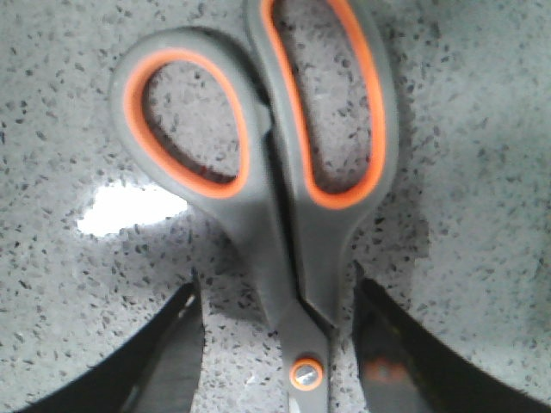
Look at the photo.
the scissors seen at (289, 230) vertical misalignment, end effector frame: up: 2 centimeters
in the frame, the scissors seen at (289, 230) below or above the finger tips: above
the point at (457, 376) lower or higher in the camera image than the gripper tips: lower
